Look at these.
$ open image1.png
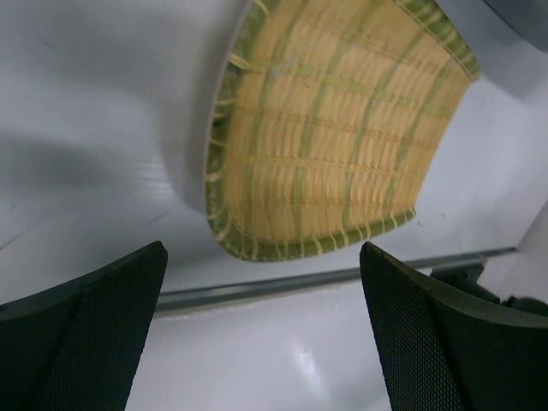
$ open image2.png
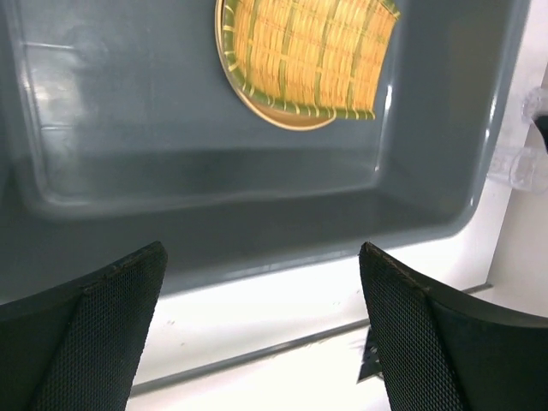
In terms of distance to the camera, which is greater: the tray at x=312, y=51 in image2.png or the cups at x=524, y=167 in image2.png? The cups.
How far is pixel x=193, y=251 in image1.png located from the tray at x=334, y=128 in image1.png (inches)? 4.7 inches.
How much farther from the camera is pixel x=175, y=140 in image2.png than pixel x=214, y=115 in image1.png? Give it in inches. 8.7 inches.
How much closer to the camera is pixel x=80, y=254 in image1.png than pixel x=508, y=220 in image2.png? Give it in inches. 22.1 inches.
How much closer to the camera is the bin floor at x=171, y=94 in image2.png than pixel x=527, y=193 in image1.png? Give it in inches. 7.9 inches.
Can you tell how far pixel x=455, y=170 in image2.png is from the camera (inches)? 16.1 inches.
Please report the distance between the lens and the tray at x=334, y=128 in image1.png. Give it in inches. 8.6 inches.
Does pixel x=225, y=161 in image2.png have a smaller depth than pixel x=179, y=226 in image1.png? No.
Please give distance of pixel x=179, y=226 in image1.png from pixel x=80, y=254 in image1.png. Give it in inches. 2.1 inches.
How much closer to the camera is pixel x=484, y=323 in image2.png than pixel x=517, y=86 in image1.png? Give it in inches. 11.5 inches.
